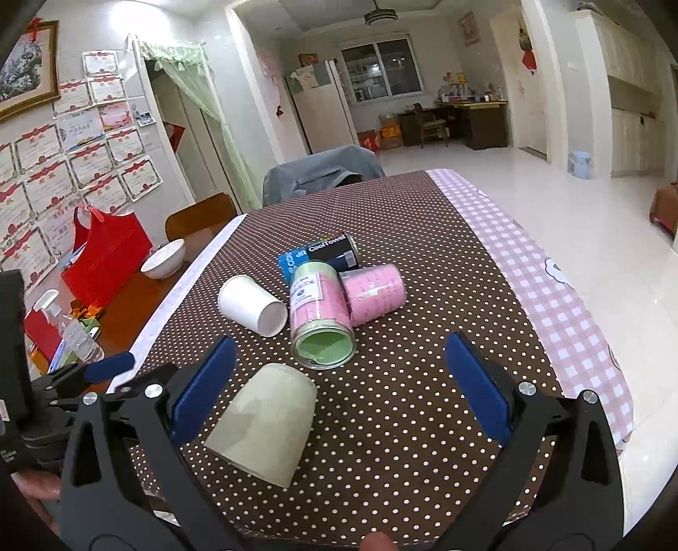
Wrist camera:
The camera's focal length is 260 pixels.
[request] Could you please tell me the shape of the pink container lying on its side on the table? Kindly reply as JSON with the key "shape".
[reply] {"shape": "cylindrical"}
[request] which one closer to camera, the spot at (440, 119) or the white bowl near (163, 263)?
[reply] the white bowl near (163, 263)
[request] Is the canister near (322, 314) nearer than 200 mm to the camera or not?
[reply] nope
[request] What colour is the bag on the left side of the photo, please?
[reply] Bright red
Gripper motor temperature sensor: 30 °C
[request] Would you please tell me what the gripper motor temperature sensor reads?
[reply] 30 °C
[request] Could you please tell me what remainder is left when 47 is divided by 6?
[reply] The remainder is 5.
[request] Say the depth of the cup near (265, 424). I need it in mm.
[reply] ~166 mm
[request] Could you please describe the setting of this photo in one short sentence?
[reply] It is the inside of a home, with a cloth-covered table in the foreground.
